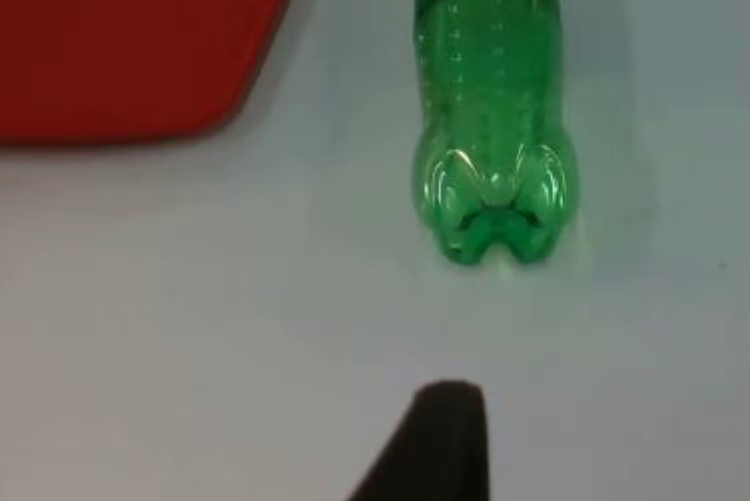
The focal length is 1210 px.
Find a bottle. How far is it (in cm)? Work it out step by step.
Position in the image: (495, 174)
Endpoints: (415, 36), (561, 36)
Span in the image = 561 − 415 = 146 px
Actual span ≈ 5.8 cm
Distance = focal length × actual span ÷ span in the image = 1210 × 5.8 ÷ 146 = 48.1 cm
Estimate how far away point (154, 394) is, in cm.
43.1
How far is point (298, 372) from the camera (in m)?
0.43
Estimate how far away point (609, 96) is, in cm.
51.8
